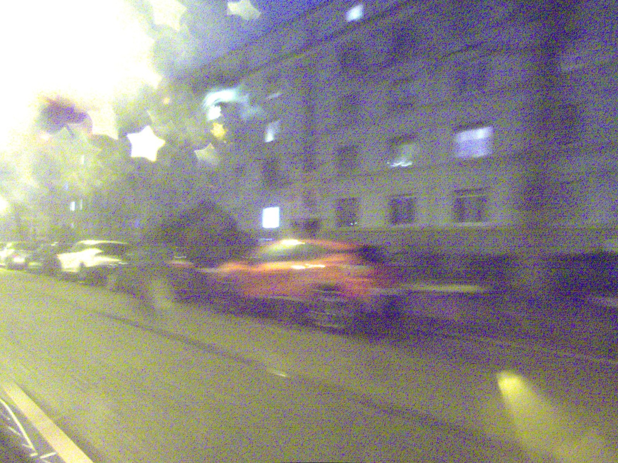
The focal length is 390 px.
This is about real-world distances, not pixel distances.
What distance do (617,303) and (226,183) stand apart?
2649 centimetres

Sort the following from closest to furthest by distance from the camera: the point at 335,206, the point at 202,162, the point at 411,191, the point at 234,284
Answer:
the point at 234,284
the point at 411,191
the point at 335,206
the point at 202,162

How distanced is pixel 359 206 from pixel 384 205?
1.61 metres

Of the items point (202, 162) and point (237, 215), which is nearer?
point (237, 215)

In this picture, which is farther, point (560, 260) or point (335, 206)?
point (335, 206)

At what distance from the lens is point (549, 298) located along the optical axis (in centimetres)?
831

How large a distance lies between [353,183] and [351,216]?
184cm

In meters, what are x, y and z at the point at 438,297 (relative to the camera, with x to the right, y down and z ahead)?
(3.59, 1.78, 10.56)

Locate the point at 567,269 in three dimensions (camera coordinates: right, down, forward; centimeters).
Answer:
(613, 88, 891)

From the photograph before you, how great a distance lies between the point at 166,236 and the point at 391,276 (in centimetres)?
2501

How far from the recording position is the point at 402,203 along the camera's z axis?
2016 cm

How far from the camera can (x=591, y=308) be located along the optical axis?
26.0ft

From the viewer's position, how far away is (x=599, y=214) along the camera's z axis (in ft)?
46.6

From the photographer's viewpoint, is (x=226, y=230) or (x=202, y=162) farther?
(x=202, y=162)

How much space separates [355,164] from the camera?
2225 cm

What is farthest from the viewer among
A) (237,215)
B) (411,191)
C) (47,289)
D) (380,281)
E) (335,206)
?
(237,215)

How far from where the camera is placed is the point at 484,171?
17108 mm

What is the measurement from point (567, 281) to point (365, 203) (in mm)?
13154

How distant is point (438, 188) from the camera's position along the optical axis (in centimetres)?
1857

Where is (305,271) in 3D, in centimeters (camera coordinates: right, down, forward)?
(-6, 68, 685)

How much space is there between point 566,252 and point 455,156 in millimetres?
9993

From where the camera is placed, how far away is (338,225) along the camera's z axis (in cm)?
2290

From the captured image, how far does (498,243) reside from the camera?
16607 millimetres
